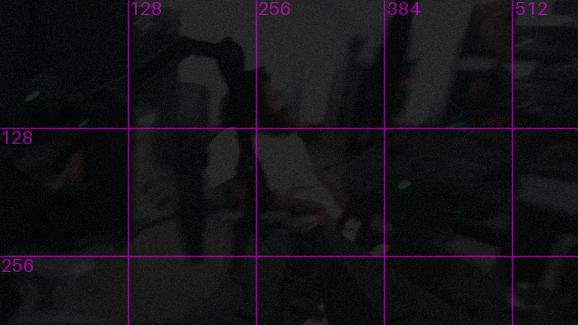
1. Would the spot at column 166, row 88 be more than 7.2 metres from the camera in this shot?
No
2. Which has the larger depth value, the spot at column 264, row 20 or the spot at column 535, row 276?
The spot at column 264, row 20
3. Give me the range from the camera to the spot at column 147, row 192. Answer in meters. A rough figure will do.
Roughly 3.3 metres
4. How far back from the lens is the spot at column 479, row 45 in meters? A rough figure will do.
Roughly 4.0 metres
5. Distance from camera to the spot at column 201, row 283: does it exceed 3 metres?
No
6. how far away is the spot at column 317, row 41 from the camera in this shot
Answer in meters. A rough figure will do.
Roughly 4.7 metres
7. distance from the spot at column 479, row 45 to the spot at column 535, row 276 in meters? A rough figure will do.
Roughly 3.7 metres
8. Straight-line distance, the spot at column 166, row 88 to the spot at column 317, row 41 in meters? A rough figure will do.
Roughly 2.2 metres
